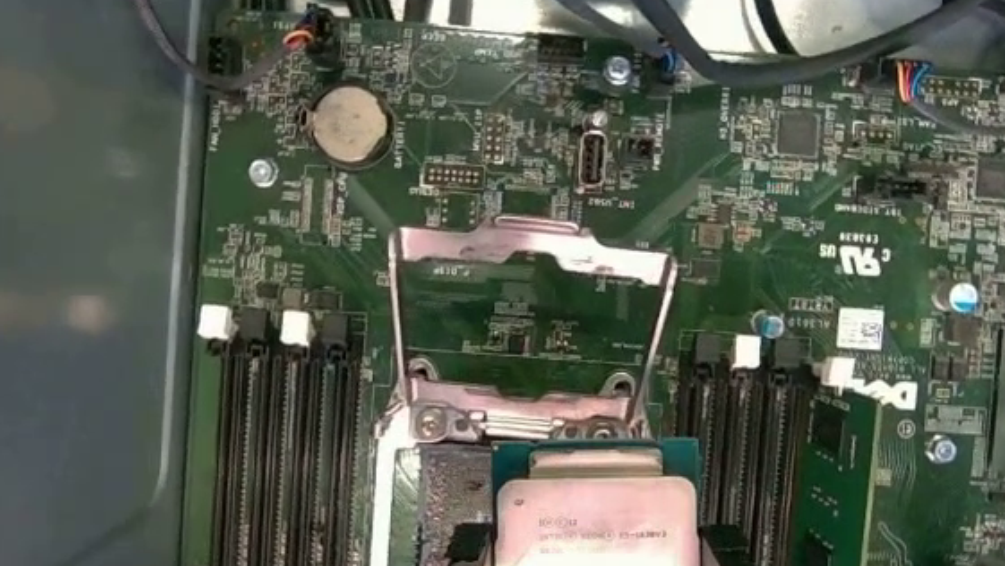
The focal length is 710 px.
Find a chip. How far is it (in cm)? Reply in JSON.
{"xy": [799, 128], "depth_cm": 19.8}
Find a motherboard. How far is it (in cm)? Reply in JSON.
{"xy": [894, 346], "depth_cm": 20.0}
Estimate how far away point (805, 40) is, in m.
0.21
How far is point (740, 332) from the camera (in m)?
0.20
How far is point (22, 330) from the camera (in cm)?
13.3
